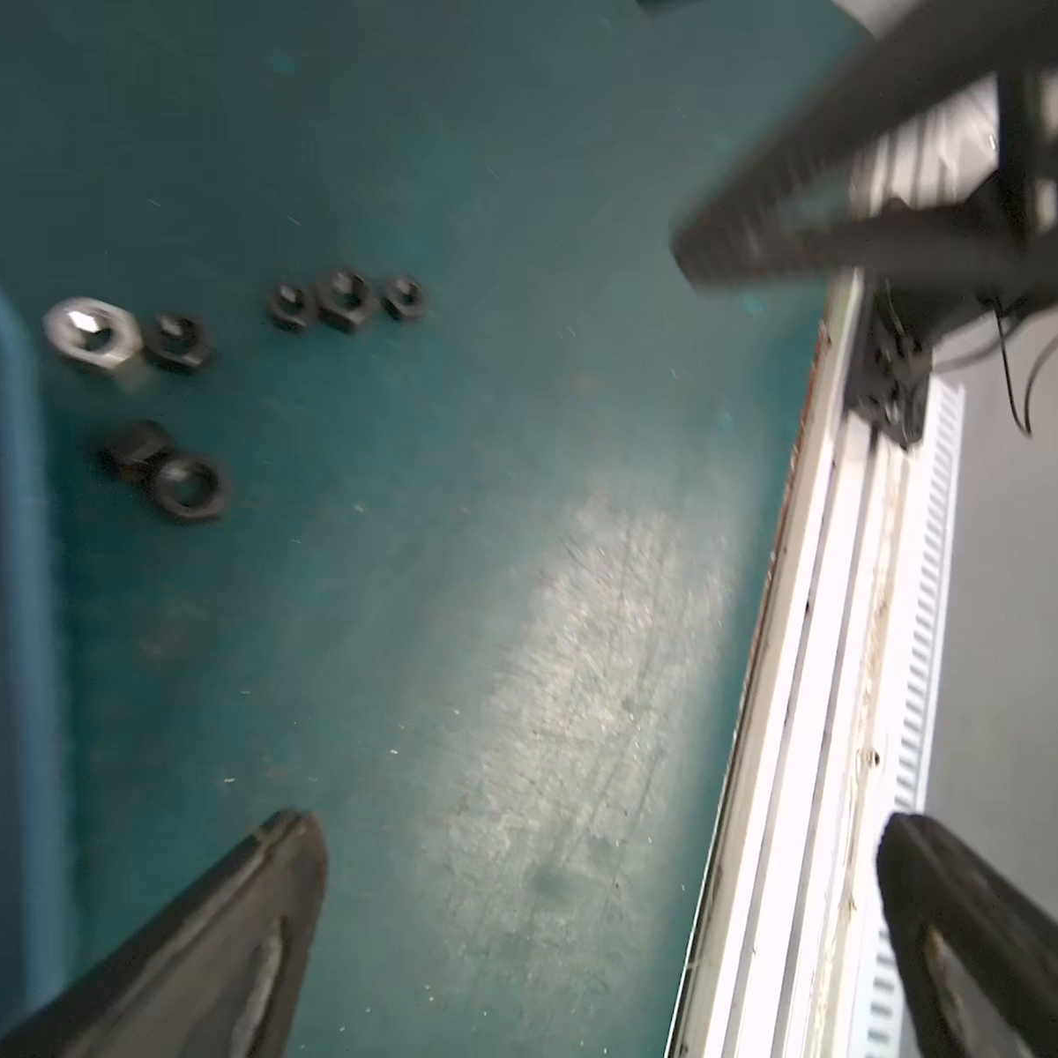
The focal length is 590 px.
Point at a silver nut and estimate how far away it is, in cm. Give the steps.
Location: (92, 328)
Opposite edges: (81, 362), (105, 302)
Size in pixels = √((105 - 81)² + (362 - 302)²) = 65 px
Actual size ≈ 2.3 cm
Depth = focal length · actual size / size in pixels = 590 · 2.3 / 65 = 20.9 cm
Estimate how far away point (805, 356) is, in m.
0.40
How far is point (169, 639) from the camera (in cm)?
21.5
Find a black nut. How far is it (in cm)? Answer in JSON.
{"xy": [344, 295], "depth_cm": 26.4}
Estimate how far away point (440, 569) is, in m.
0.26
